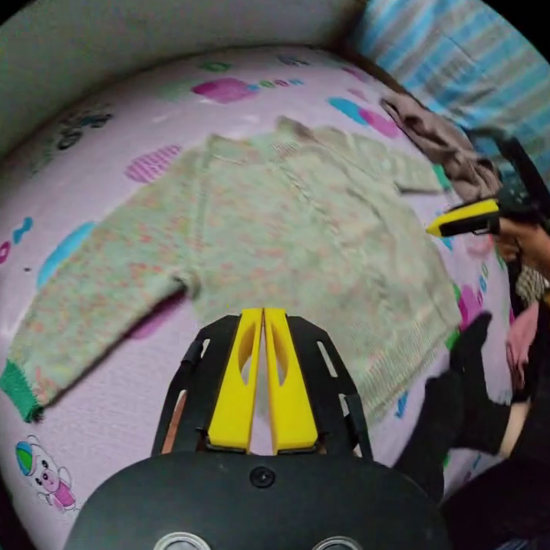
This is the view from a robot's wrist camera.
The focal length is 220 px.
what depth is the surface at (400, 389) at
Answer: 9.3 inches.
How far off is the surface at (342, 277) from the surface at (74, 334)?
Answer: 12.4 inches.
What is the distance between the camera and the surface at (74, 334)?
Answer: 6.5 inches.
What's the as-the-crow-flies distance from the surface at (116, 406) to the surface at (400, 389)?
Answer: 13.6 inches.
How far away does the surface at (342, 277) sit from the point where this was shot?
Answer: 10.0 inches.
